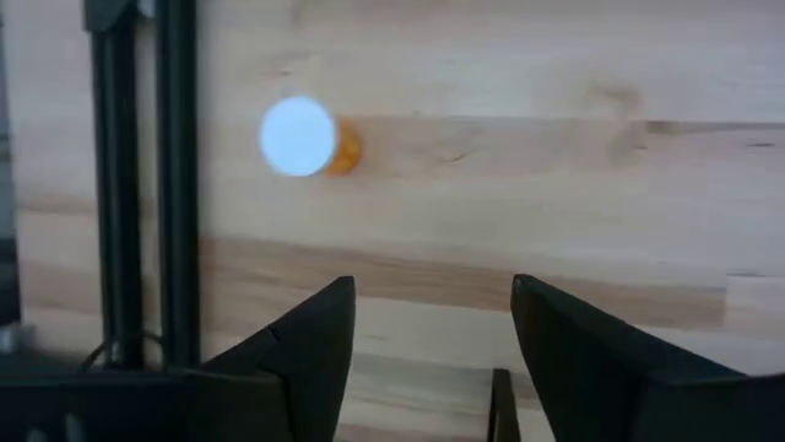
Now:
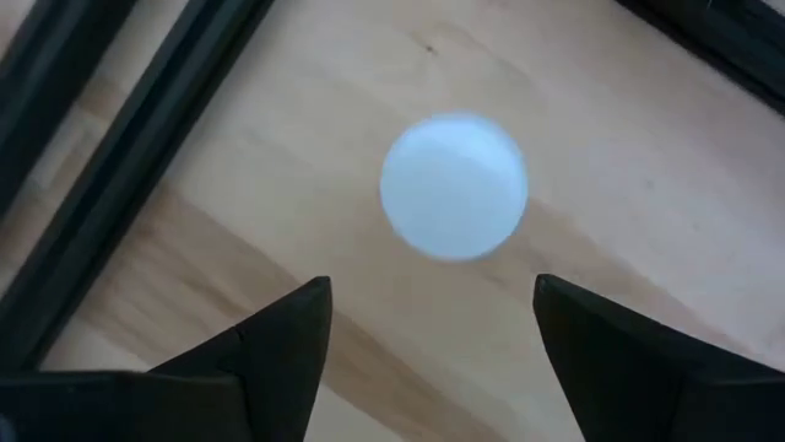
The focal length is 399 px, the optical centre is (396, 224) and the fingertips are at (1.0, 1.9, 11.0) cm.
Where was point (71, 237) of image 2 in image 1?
[172, 298]
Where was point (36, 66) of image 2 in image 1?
[113, 221]
